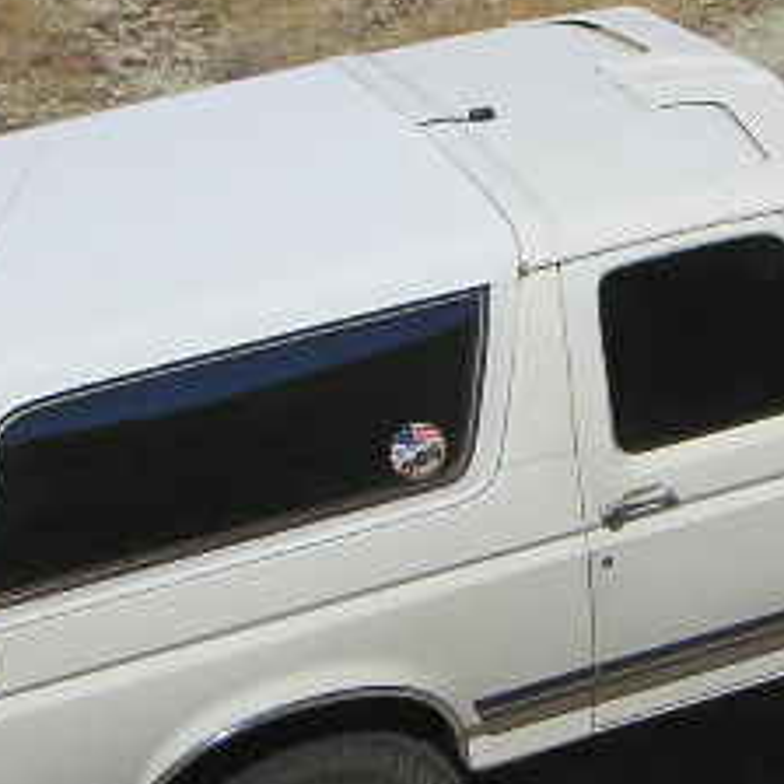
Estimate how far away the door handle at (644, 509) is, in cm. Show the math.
Opposite edges: (600, 520), (676, 490)
Physical size ≈ 21.2 cm
Apparent size = √((676 − 600)² + (520 − 490)²) = 82 px
Focal length ≈ 2850 px
Depth = focal length × physical size ÷ apparent size = 2850 × 21.2 ÷ 82 = 736.8 cm
